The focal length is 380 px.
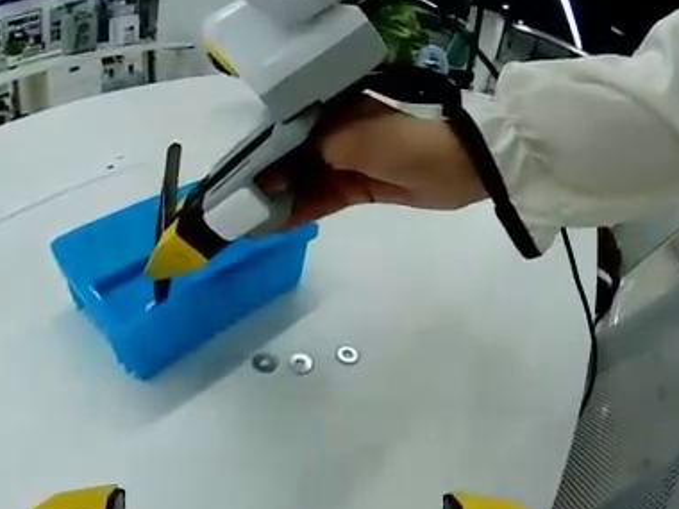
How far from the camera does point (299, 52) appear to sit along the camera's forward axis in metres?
0.14

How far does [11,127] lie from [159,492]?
86.1cm

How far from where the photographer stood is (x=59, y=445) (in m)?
0.15

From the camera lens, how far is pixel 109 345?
0.715 feet

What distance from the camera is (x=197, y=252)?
19.0 cm

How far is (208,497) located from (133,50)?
260.6 centimetres

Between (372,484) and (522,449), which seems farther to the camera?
(522,449)

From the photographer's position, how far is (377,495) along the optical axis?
6.99 inches

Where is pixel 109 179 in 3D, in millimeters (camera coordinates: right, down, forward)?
(-280, -103, 404)

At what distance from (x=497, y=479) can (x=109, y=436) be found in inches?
9.49

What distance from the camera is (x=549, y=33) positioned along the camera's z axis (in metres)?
3.90

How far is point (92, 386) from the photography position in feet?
0.62

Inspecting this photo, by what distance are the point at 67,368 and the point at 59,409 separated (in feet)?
0.11

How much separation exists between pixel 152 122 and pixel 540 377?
68.7 cm

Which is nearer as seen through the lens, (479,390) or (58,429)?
(58,429)

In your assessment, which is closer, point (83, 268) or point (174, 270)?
point (174, 270)

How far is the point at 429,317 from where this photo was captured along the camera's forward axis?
30.8 cm

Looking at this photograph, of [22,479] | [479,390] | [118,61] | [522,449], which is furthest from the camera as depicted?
[118,61]

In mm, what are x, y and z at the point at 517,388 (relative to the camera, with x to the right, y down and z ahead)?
(144, 99, 262)

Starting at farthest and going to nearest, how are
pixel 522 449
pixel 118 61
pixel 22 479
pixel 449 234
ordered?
pixel 118 61
pixel 449 234
pixel 522 449
pixel 22 479

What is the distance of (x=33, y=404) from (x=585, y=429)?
0.42 m

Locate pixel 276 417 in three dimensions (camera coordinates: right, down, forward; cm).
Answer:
(-3.6, 9.6, 20.6)

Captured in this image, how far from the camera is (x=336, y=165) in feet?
0.59
